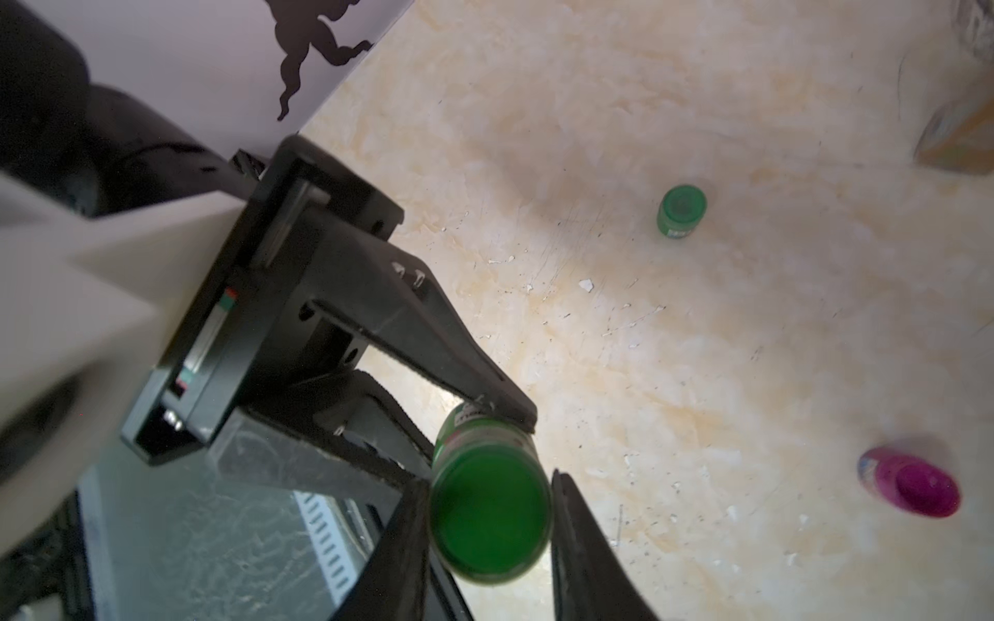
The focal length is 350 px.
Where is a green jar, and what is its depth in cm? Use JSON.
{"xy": [492, 497], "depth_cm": 8.8}
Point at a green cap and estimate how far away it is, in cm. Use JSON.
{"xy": [685, 203], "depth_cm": 28.4}
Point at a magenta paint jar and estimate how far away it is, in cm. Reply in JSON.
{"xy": [899, 477], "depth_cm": 21.7}
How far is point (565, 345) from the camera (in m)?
0.331
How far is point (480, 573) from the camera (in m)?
0.087
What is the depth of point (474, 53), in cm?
43.2
